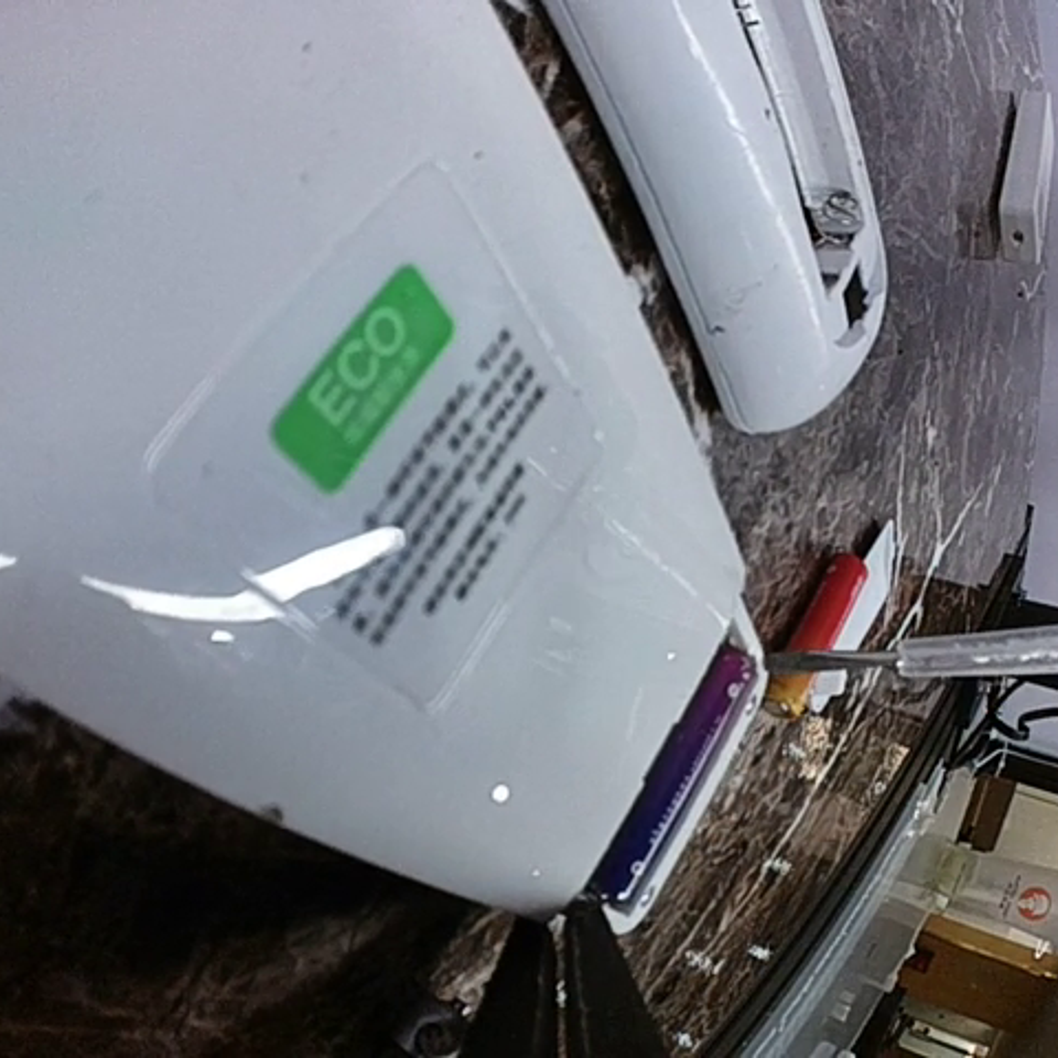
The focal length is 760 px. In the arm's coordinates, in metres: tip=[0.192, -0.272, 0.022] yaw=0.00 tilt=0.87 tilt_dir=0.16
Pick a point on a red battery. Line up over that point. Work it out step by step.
Red battery: at (825, 629)
Going straight down, the gripper lands at: (497, 894)
Offset right in the picture ≈ 0.094 m
Offset up in the picture ≈ 0.011 m
Picture right, in the arm's axes = (cos(yaw), sin(yaw)) = (cos(0.00), sin(0.00)) = (1.000, 0.000)
Picture up, in the arm's axes = (-sin(yaw), cos(yaw)) = (0.000, 1.000)
Move = offset right * picture right + offset up * picture up = 0.094 * (1.000, 0.000) + 0.011 * (0.000, 1.000) = (0.094, 0.011) m
Goal = tip + move = (0.192, -0.272) + (0.094, 0.011) = (0.286, -0.261) m
Length of the move = sqrt(0.094^2 + 0.011^2) = 0.095 m
Already lined up (within 0.02 m)? 0.095 >= 0.02, so no
